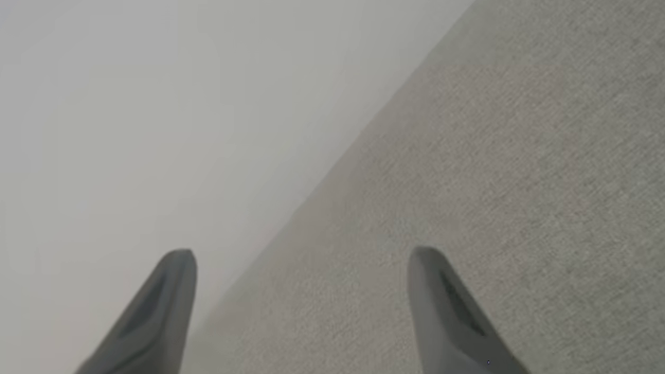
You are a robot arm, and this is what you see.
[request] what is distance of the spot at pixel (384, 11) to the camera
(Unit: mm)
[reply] Roughly 532 mm from the viewpoint.
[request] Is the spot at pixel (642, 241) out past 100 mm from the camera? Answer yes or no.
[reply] yes
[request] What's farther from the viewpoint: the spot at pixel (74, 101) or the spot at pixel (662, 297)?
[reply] The more distant is the spot at pixel (74, 101).
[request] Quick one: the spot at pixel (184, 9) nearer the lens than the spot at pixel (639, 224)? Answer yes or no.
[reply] no
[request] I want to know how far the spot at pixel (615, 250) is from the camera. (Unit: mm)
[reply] Its depth is about 216 mm.
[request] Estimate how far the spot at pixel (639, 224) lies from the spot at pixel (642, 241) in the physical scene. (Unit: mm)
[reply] My estimate is 8 mm.
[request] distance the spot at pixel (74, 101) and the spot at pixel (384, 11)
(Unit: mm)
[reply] 346 mm
